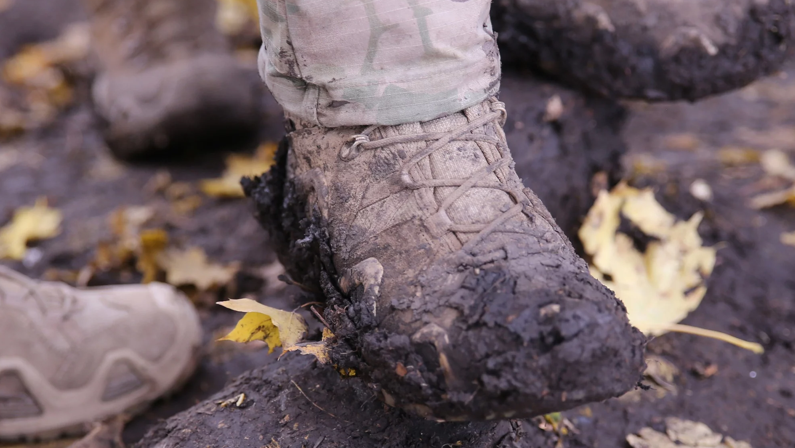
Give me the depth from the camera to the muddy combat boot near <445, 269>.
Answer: About 65.1 cm.
